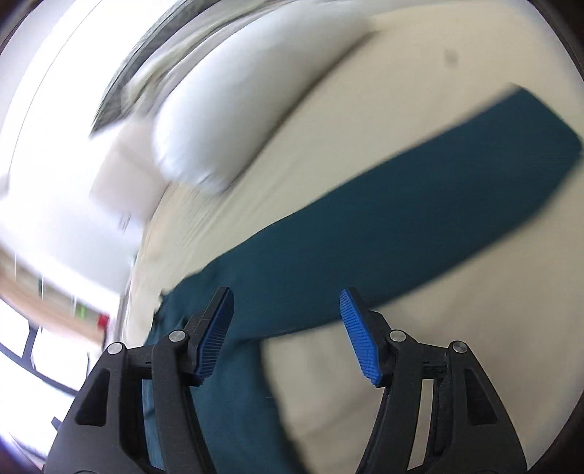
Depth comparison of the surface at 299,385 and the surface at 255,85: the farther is the surface at 255,85.
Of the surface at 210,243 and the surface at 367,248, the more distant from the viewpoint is the surface at 210,243.
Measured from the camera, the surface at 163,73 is 34.4 centimetres away.
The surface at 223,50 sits 33.2 centimetres from the camera.
